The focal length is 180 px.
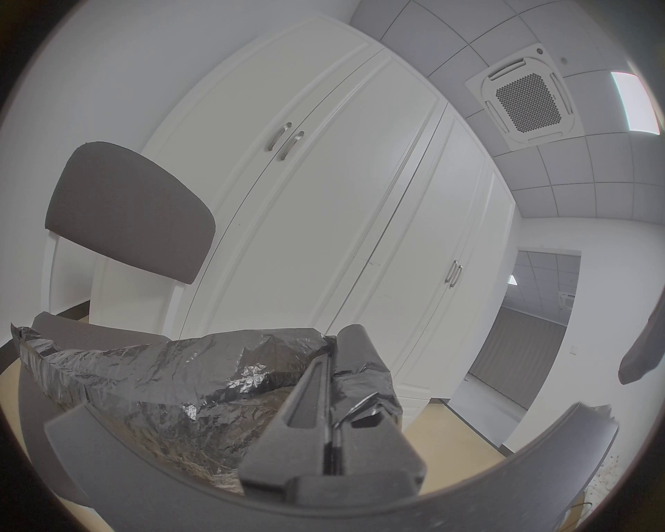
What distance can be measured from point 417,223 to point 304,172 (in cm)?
41.5

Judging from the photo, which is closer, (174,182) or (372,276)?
(174,182)

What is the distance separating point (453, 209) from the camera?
636 mm

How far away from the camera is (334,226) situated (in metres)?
0.511

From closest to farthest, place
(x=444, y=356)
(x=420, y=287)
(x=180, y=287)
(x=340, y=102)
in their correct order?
(x=180, y=287) < (x=340, y=102) < (x=420, y=287) < (x=444, y=356)

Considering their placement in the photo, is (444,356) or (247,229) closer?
(247,229)

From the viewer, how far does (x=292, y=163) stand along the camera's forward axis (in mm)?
454

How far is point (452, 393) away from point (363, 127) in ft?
9.585

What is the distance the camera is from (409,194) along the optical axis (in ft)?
1.861

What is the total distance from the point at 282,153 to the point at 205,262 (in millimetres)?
366

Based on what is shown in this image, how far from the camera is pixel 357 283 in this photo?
1.823 ft

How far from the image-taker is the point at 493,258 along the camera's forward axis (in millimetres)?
771

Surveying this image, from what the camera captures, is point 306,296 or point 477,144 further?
point 477,144

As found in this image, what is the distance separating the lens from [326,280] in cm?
52.6

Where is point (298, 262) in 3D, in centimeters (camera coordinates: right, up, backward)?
(-9.2, 1.2, -49.6)

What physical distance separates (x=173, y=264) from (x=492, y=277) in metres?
1.341

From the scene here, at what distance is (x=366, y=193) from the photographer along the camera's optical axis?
0.525 m

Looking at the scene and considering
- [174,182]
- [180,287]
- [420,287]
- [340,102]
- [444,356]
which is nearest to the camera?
[174,182]

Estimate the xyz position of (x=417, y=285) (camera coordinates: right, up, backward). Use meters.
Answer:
(0.318, -0.069, -0.626)

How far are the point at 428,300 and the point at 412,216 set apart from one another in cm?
33.4

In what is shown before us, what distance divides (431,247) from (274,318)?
59.9cm

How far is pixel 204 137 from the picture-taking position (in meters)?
0.372

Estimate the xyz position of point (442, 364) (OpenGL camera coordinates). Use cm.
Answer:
(56.5, -50.0, -75.5)
